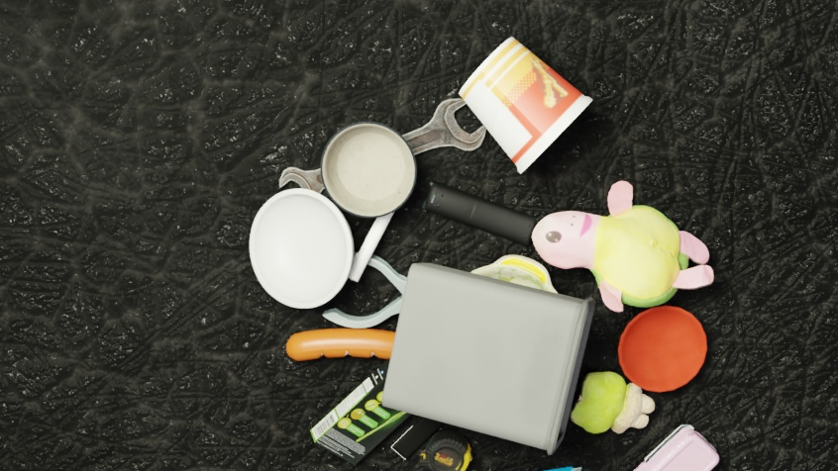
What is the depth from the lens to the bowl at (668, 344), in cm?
124.4
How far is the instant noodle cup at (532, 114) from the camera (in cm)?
110.5
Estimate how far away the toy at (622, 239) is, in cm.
117.4
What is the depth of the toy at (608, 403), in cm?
125.9
